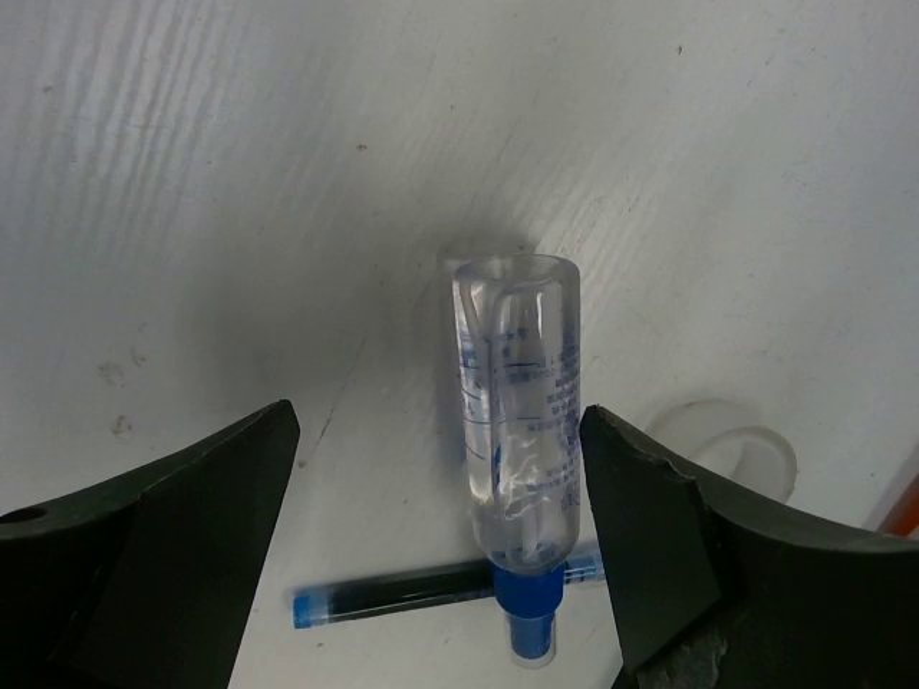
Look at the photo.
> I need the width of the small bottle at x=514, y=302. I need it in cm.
2.9 cm
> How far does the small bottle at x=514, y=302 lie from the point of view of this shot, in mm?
125 mm
